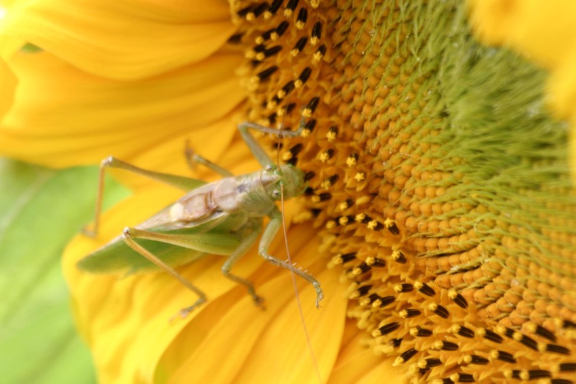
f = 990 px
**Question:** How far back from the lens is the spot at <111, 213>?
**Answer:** Looks like 16.1 centimetres.

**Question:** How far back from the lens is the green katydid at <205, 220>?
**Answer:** Looks like 15.7 centimetres.

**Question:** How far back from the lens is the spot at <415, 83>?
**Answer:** Looks like 13.8 centimetres.

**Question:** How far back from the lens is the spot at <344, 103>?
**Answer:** Looks like 15.0 centimetres.

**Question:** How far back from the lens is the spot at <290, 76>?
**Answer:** Looks like 15.4 centimetres.

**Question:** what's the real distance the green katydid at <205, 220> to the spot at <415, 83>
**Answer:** About 4.1 centimetres.

